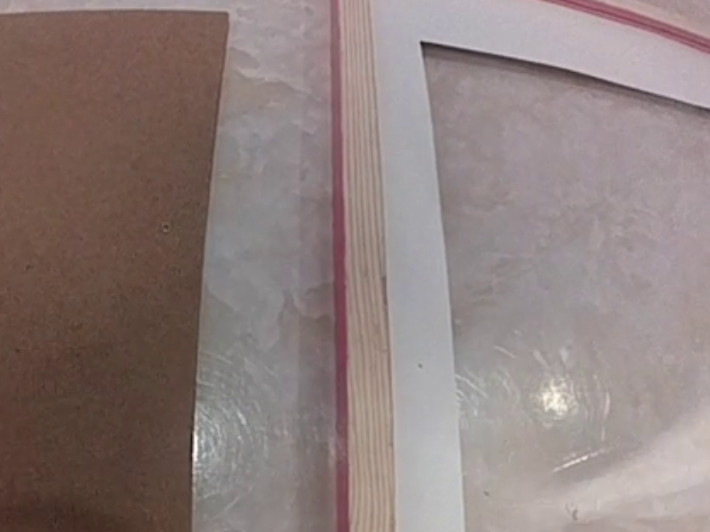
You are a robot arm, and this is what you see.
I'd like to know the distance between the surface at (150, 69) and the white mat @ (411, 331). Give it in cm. 15.3 centimeters
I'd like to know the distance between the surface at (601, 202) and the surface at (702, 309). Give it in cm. 6.9 centimeters
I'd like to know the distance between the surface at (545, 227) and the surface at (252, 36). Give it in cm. 15.3 centimeters
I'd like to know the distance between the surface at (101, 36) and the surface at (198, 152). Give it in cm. 8.1 centimeters
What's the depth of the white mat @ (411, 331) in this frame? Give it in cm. 21.1 centimeters
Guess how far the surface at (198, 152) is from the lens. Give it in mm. 224 millimeters
